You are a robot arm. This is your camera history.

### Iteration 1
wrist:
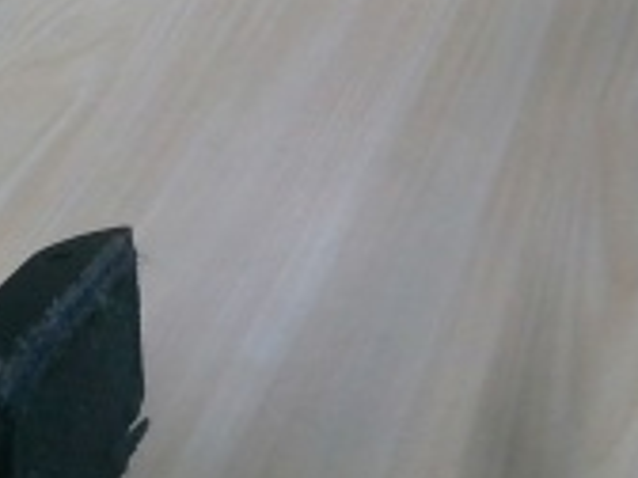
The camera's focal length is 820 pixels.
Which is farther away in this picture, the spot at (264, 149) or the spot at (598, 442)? the spot at (264, 149)
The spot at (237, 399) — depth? about 17.7 cm
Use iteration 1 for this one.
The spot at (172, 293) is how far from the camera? about 19.6 cm
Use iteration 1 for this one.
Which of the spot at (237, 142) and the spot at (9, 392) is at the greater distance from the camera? the spot at (237, 142)

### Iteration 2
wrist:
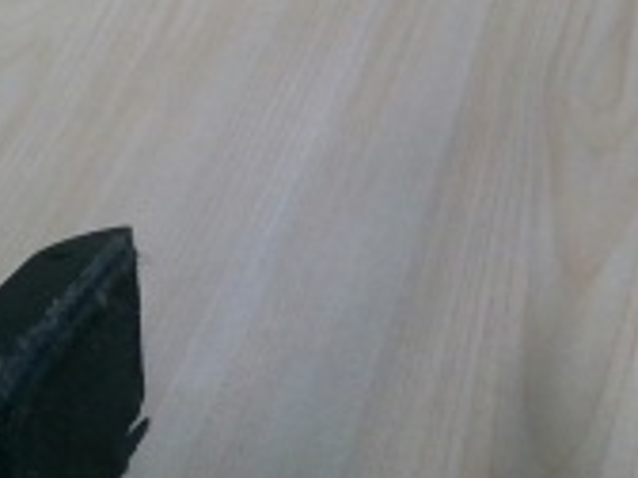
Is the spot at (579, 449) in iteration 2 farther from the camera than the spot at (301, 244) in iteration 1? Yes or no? no
